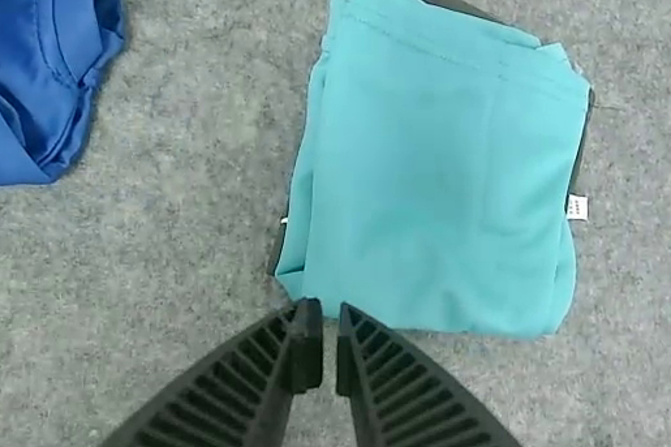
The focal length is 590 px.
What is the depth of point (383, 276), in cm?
28.9
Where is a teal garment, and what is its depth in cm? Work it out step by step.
Location: (426, 222)
Edges: (415, 329), (472, 17)
Size in the image = sqrt((472 - 415)^2 + (329 - 17)^2) = 317 px
Actual size: about 16.2 cm
Depth = focal length * actual size / size in the image = 590 * 16.2 / 317 = 30.2 cm
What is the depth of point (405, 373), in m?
0.107
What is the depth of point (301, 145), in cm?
29.7
